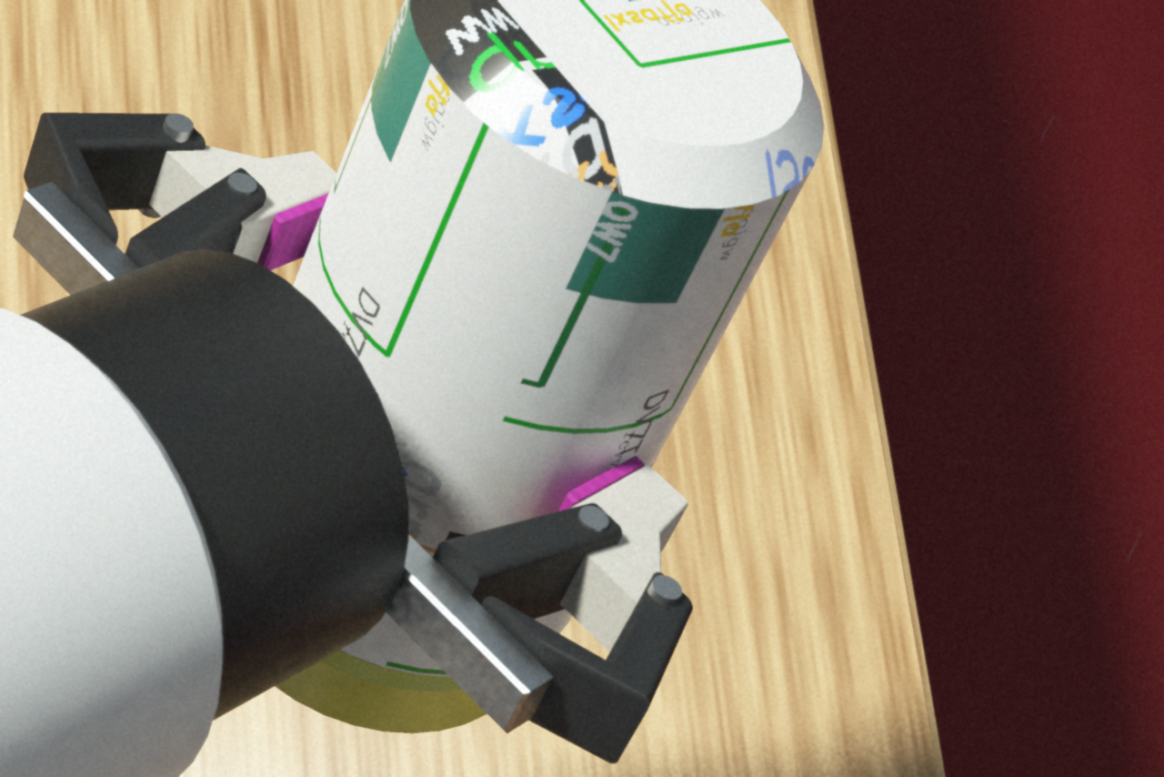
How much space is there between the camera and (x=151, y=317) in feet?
1.172

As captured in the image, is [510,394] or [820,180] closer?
[510,394]

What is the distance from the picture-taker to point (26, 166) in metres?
0.422

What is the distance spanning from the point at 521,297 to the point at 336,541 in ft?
0.146

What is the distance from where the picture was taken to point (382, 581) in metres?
0.372

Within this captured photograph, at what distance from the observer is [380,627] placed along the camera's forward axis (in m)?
0.423

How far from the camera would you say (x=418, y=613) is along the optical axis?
0.377 m

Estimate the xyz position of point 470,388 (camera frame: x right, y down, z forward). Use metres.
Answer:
(-0.016, 0.000, 0.389)

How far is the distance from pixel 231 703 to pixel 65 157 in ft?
0.311

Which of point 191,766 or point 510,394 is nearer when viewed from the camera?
point 510,394

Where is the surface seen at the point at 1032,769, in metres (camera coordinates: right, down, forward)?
(0.212, 0.179, 1.281)

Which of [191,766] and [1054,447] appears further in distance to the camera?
[1054,447]

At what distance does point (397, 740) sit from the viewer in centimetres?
63.9

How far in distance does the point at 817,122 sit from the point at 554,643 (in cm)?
8.4

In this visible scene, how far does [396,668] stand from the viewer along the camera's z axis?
0.428 m

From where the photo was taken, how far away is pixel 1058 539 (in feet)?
4.354

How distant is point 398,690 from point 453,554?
6.5 cm
